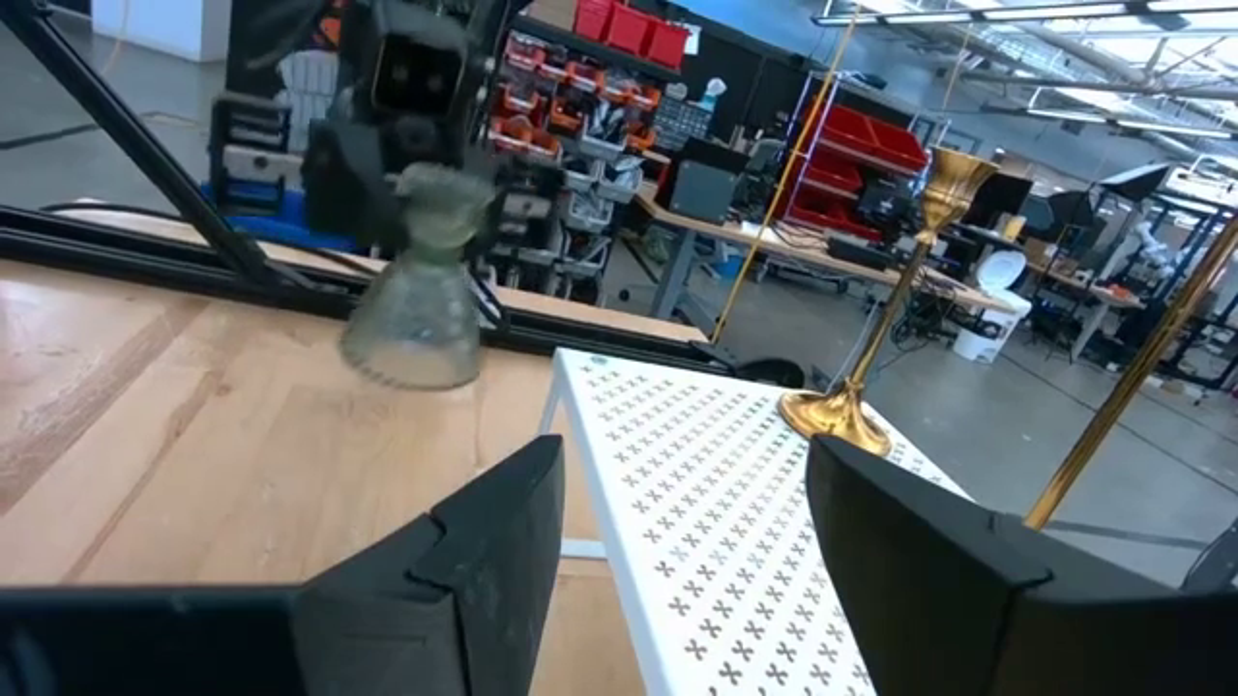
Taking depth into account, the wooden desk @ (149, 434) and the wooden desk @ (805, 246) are 2419 mm apart.
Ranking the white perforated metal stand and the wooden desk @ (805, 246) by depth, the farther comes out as the wooden desk.
